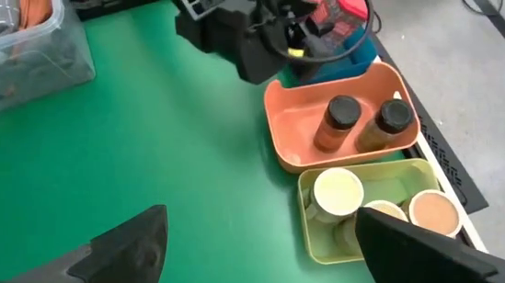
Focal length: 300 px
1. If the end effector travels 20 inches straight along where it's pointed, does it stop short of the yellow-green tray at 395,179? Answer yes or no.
no
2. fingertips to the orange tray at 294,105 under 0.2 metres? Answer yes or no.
no
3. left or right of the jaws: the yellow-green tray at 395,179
right
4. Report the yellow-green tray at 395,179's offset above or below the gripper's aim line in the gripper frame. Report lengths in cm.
down 12.6 centimetres
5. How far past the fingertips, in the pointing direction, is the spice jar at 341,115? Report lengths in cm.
30.0 centimetres
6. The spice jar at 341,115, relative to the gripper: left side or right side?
right
